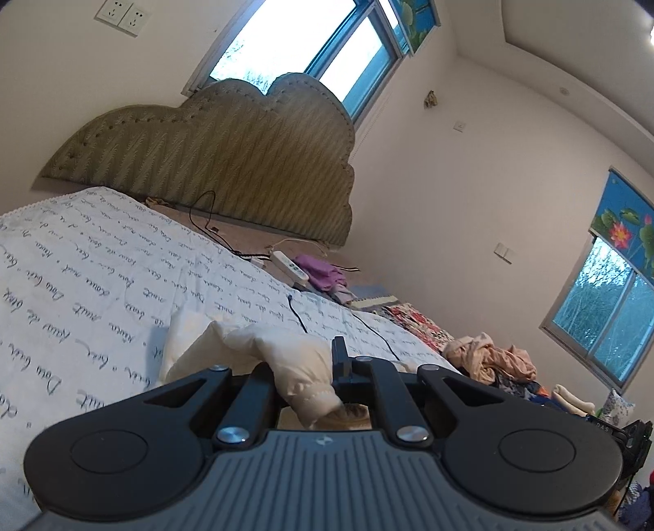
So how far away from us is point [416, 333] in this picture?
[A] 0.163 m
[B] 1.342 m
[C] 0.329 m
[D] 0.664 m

[B]

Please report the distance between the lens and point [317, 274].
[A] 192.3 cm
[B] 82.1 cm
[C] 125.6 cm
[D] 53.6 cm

[C]

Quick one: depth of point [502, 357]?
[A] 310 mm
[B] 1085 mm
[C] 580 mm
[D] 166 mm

[B]

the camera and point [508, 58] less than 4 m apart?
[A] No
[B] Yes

[B]

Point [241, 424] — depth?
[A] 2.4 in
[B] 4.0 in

[A]

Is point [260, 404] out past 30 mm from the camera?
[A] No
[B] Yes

[B]

